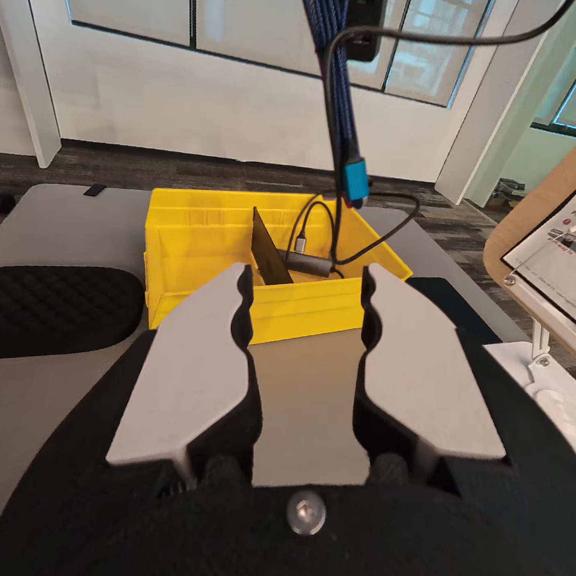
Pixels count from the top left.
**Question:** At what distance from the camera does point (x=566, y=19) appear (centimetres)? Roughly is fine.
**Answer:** That's 239 cm.

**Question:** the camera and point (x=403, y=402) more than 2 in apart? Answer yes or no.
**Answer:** Yes

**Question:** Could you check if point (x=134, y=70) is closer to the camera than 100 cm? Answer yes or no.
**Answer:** No

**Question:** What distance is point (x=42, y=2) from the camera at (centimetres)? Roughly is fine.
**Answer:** Roughly 200 cm from the viewpoint.

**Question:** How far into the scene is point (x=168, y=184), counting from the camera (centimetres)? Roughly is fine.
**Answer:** Around 231 cm.

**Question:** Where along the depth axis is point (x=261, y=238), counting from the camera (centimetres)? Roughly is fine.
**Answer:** It's about 46 cm away.

